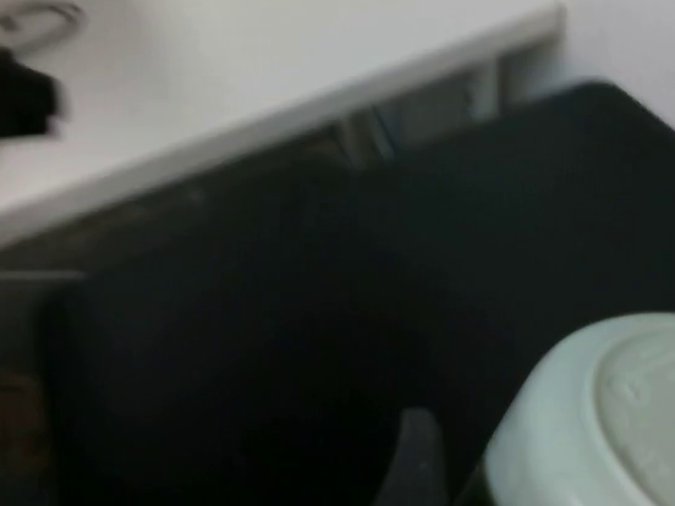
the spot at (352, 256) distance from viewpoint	62.1 cm.
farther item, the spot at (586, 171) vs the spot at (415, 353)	The spot at (586, 171).
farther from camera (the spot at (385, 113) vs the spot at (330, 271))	The spot at (385, 113).
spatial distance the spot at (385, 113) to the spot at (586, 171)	23.5 cm.
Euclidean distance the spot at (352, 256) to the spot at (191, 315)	14.2 cm.
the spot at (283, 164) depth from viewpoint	74.7 cm.
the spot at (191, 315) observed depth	60.4 cm.
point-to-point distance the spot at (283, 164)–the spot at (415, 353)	28.5 cm.
